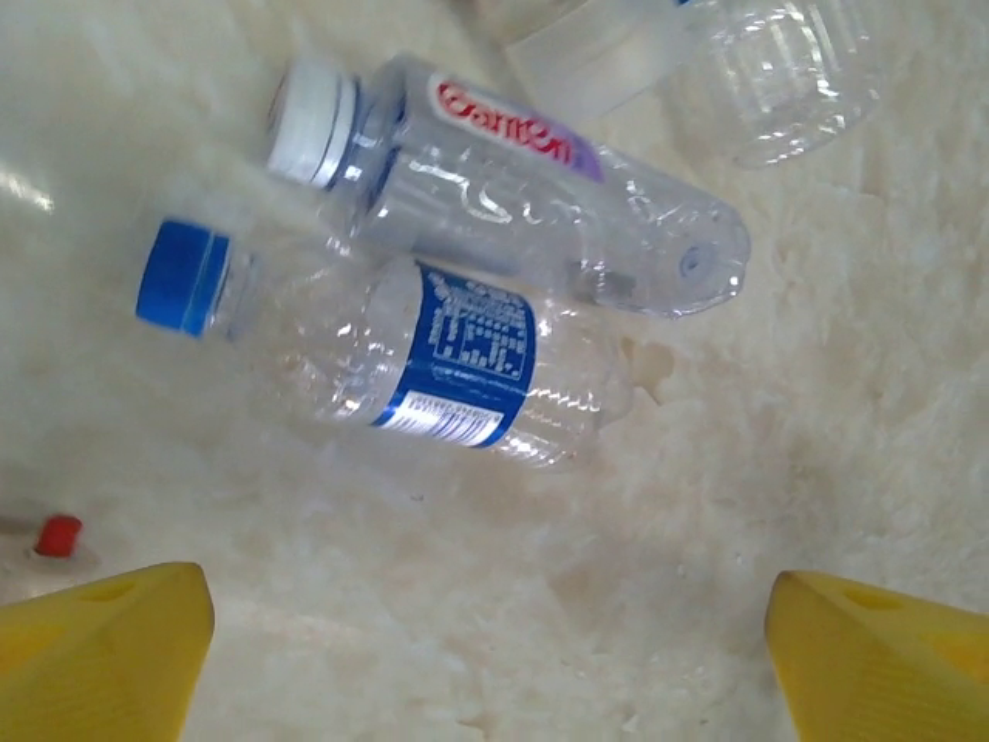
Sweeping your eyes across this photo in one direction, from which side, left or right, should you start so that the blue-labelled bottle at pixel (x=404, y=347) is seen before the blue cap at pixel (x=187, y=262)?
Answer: Right
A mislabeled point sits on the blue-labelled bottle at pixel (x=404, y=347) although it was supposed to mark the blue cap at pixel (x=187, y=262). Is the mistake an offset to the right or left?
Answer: Right
